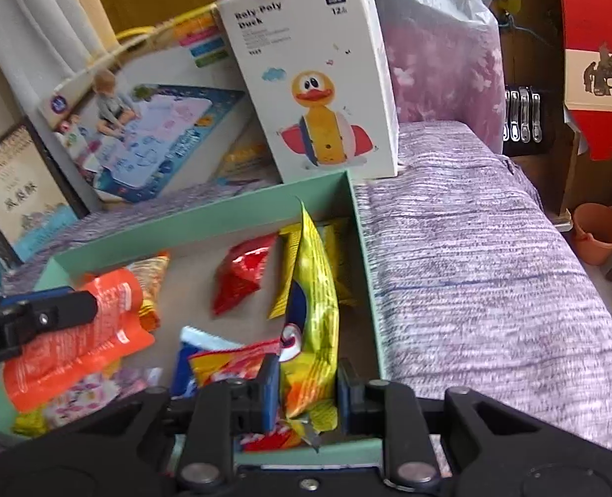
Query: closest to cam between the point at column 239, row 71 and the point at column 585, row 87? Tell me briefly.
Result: Looks like the point at column 239, row 71.
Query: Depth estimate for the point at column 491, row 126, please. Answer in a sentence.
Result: I'd estimate 483 millimeters.
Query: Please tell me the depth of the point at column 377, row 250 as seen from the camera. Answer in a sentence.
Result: It's roughly 324 millimeters from the lens.
